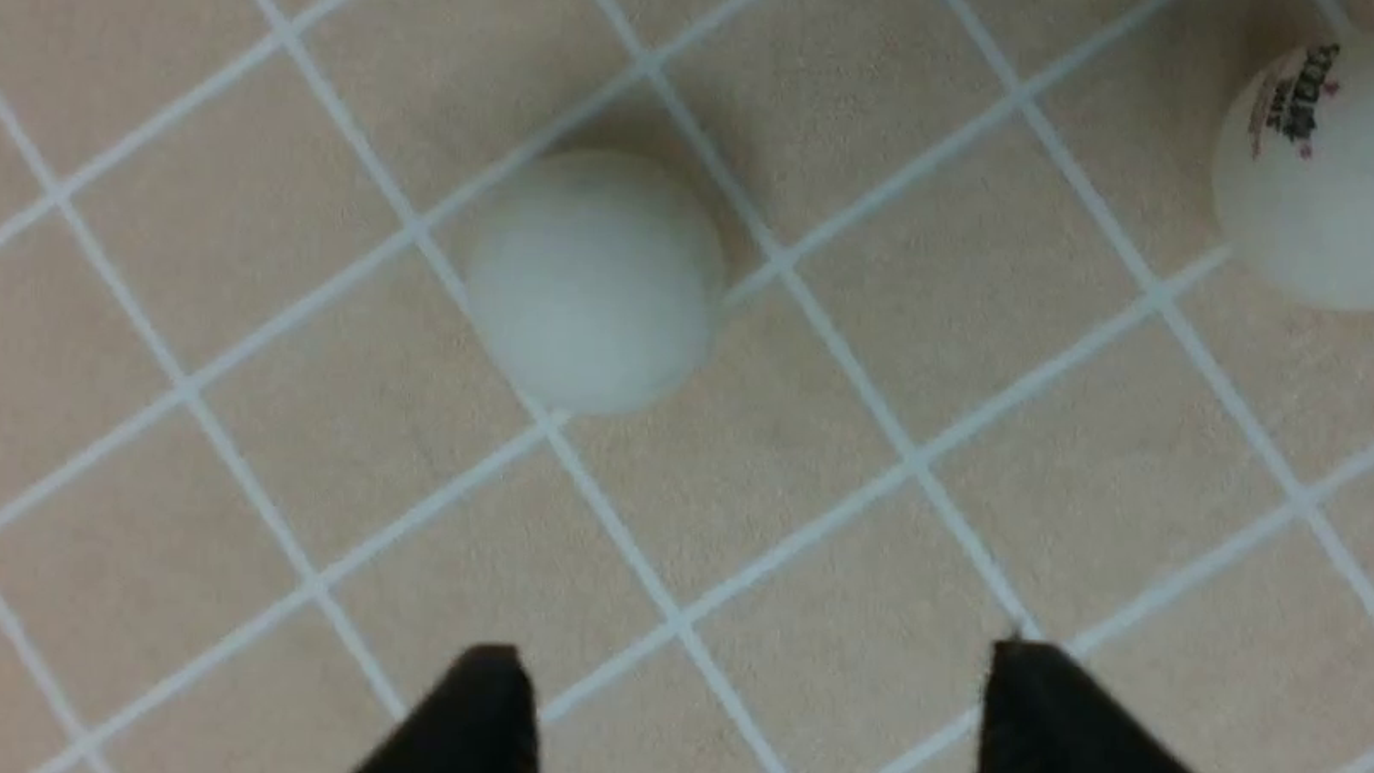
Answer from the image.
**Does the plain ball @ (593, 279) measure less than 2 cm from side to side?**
Nope

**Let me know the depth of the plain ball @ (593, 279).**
22.0 cm

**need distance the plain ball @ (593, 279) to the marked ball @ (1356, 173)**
10.6 cm

